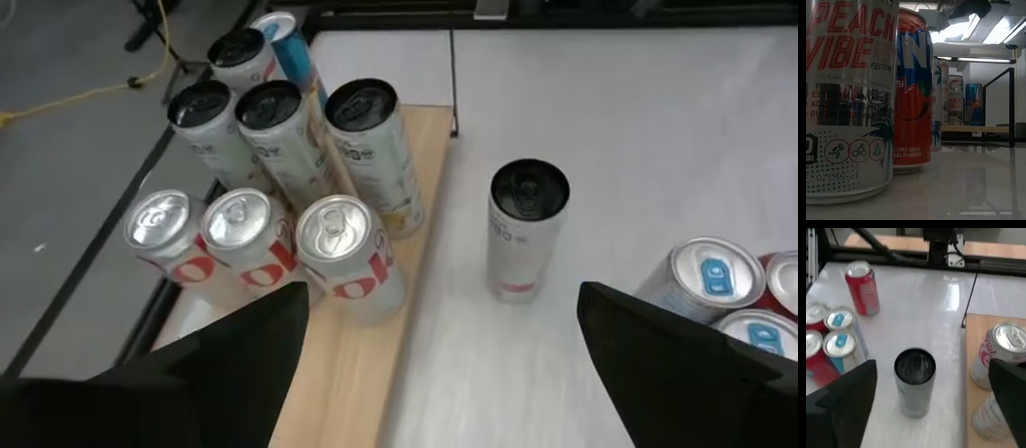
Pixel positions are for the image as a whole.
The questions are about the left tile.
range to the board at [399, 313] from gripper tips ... 26 cm
